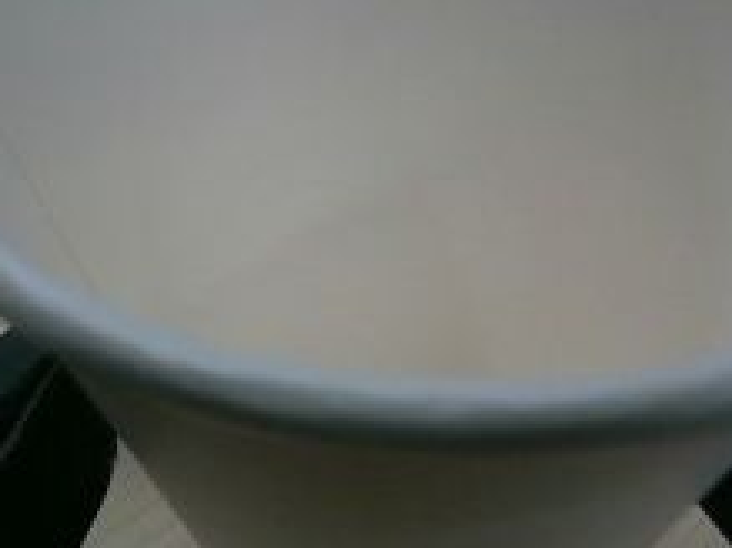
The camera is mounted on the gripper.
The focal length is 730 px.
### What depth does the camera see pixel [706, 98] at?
9.4 cm.

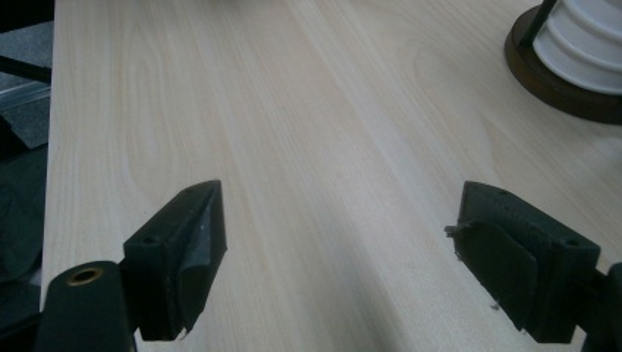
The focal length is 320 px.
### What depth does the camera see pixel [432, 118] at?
19.6 cm.

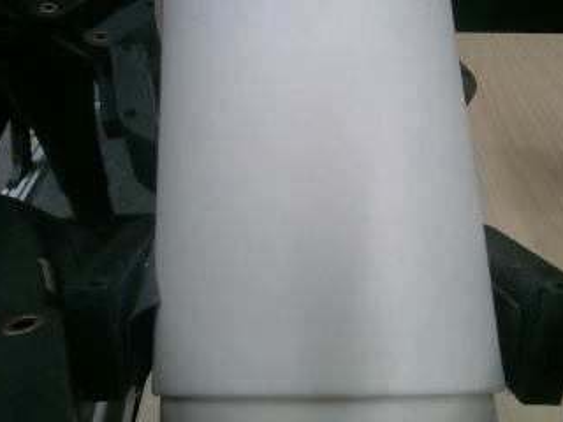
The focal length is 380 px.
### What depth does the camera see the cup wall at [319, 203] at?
6.8 cm.

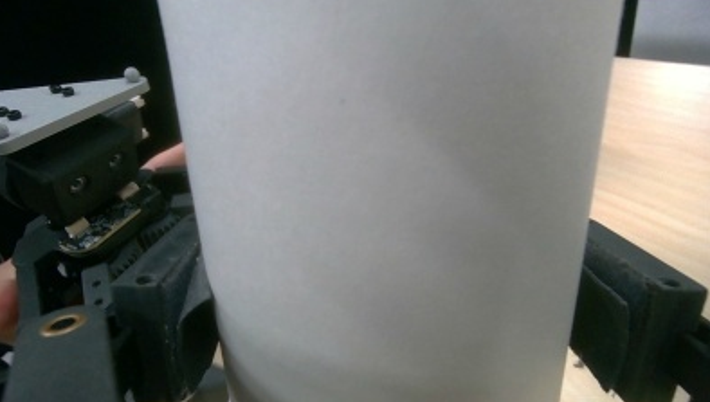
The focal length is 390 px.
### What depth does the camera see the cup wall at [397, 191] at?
4.9 cm.

